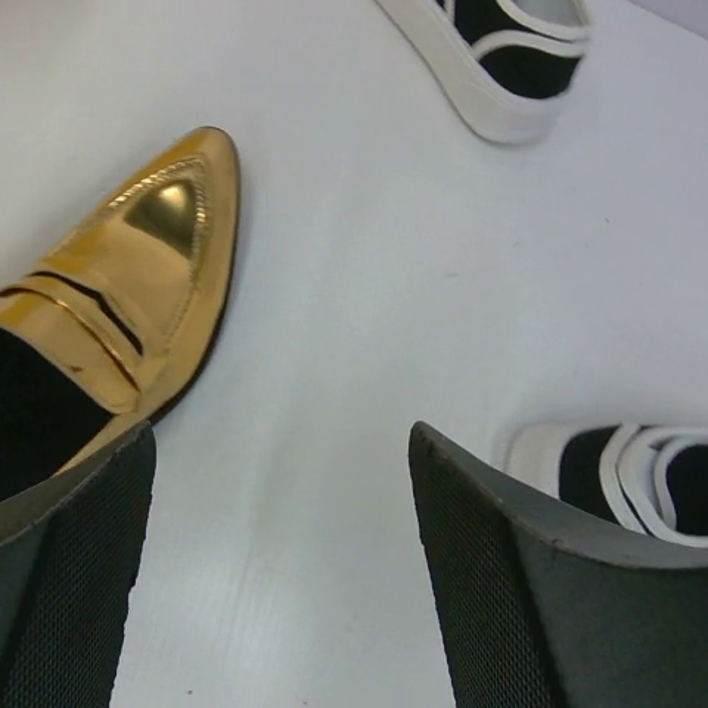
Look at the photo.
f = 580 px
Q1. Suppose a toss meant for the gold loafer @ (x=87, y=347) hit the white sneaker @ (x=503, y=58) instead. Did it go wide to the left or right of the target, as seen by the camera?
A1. right

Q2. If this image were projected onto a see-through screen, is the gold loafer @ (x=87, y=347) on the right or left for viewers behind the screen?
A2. right

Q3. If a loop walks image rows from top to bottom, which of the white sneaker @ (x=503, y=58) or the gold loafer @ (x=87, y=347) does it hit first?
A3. the white sneaker

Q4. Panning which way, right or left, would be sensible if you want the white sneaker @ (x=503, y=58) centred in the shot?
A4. right

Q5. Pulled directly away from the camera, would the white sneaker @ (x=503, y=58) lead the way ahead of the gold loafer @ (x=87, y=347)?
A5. yes

